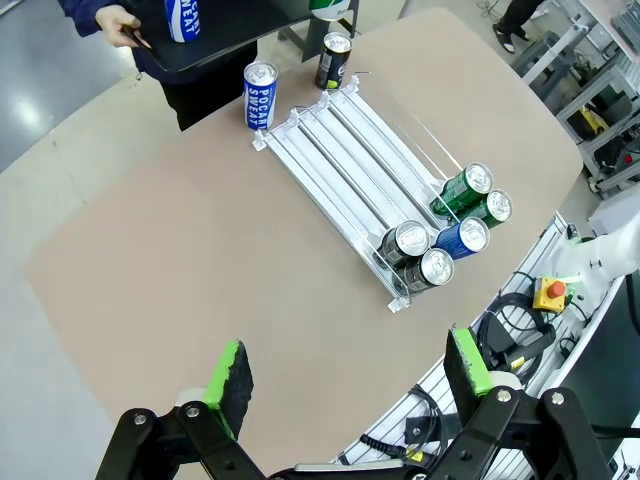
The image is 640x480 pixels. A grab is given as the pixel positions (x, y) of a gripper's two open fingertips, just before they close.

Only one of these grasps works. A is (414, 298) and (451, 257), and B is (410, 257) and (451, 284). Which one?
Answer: A

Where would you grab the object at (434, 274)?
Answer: [[427, 297], [434, 246]]

